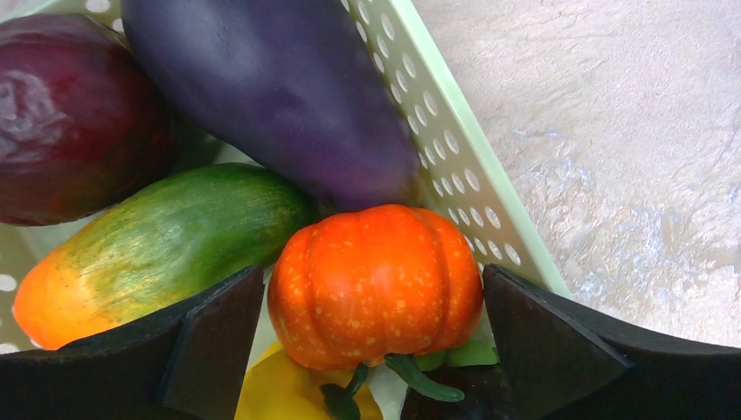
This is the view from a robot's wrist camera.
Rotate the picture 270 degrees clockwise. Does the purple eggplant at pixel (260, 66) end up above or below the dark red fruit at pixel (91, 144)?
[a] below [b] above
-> b
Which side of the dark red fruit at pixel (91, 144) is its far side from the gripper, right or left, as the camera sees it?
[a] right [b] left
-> b
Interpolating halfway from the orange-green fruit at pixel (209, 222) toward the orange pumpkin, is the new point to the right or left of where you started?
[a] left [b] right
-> b
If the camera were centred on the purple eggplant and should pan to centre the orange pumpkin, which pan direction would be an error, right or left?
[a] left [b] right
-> a
